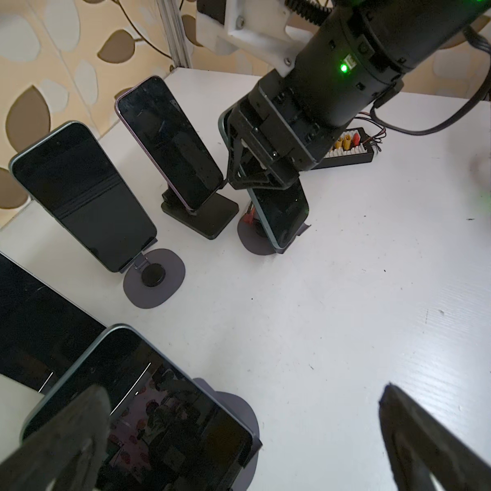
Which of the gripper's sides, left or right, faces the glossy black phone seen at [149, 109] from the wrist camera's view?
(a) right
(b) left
b
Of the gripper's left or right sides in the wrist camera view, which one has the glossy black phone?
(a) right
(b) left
b
